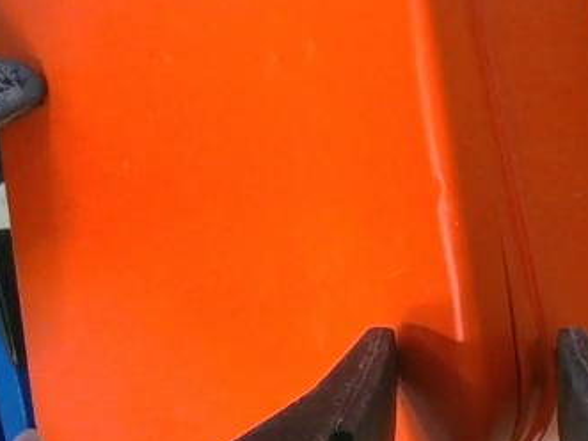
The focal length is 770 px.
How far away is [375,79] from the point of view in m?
0.149

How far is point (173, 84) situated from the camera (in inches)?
8.05

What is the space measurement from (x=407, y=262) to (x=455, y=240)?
1.2cm

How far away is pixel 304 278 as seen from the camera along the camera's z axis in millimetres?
167

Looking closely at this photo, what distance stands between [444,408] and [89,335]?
5.48 inches

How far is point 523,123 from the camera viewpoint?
14.7 centimetres

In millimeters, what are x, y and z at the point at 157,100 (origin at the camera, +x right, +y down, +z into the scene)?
(-33, -30, 211)

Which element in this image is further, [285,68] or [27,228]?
[27,228]

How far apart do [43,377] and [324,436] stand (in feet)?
0.653

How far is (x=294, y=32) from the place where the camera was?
0.167 m

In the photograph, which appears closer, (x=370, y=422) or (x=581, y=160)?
(x=370, y=422)

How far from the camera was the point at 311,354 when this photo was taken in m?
0.167

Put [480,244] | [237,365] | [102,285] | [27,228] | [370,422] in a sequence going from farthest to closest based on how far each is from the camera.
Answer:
[27,228] → [102,285] → [237,365] → [480,244] → [370,422]

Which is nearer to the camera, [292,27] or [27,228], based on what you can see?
[292,27]

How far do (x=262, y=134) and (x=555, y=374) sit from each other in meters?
0.082

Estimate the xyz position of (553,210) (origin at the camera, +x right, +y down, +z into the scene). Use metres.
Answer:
(0.052, -0.002, 0.148)

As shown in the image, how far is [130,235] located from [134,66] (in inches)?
1.76

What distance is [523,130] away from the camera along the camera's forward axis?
0.480 feet

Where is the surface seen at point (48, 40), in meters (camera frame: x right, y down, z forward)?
(-0.070, -0.053, 0.256)

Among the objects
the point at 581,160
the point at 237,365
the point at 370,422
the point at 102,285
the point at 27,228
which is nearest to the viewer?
the point at 370,422

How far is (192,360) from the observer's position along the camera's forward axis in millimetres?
204

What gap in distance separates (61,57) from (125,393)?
10.0 centimetres

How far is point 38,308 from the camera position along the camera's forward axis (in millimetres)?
271
